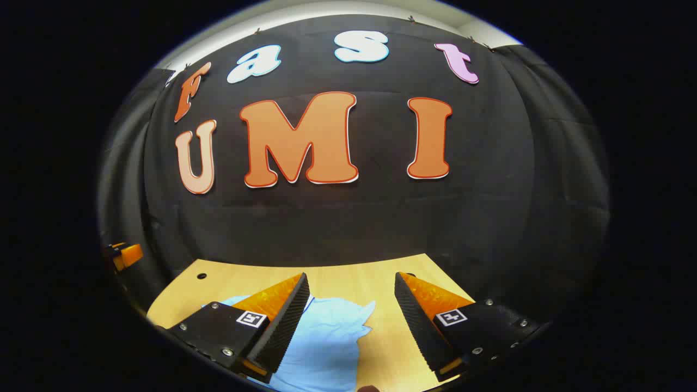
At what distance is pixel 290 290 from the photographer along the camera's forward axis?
108 millimetres

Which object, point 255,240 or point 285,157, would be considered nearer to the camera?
point 285,157

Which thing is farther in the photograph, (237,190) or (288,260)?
(288,260)

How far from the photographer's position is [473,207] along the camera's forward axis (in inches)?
23.07

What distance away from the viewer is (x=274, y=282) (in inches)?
21.37

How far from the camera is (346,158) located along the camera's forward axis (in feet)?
1.673

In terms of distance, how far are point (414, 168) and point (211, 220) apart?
2.786 ft

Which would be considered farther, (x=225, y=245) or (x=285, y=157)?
(x=225, y=245)

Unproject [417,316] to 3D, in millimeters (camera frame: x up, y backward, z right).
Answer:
(-80, -78, 42)

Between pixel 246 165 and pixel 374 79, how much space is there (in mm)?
542

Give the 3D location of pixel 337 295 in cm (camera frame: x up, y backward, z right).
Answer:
(-33.9, -46.9, -3.8)

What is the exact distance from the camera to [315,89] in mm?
437

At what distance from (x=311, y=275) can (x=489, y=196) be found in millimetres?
823

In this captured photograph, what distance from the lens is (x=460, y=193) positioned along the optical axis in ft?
1.866

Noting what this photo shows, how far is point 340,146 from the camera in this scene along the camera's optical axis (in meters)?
0.498

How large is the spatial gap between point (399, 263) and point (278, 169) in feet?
1.946

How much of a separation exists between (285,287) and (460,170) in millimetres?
661

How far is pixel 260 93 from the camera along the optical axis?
43.1cm

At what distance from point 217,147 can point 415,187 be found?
744 millimetres

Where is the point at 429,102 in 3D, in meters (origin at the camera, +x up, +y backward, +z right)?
(0.380, -0.461, 0.274)

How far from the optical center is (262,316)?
0.065 meters
